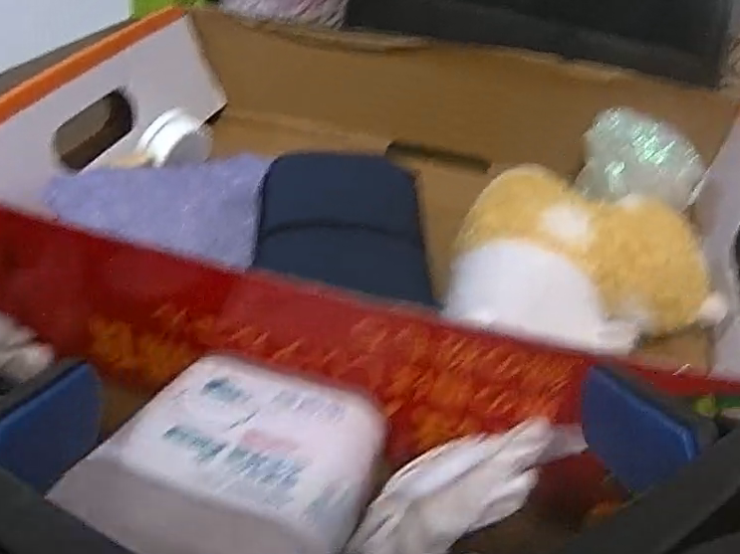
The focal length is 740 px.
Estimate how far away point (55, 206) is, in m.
0.295
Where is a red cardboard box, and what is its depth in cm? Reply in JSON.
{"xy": [342, 328], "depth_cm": 19.9}
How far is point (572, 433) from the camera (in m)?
0.191
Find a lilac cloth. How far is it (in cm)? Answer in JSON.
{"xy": [162, 204], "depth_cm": 31.4}
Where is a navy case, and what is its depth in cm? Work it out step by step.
Position in the image: (342, 219)
Endpoints: (258, 206), (424, 235)
Size in the image = √((424 - 258)² + (235 - 206)²) = 169 px
Actual size ≈ 7.0 cm
Distance from the camera = focal length · actual size / size in the image = 740 · 7.0 / 169 = 30.7 cm
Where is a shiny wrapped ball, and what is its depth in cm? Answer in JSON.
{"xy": [640, 149], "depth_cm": 32.4}
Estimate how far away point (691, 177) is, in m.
0.324
